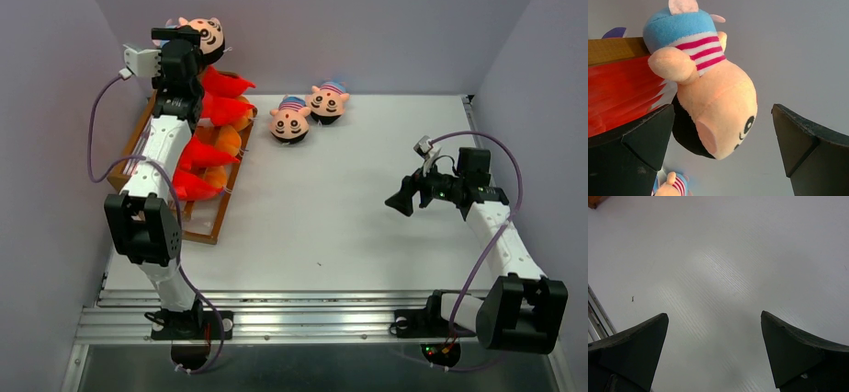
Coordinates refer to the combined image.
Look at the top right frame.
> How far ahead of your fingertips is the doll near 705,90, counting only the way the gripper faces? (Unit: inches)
about 0.8 in
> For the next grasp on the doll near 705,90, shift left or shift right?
left
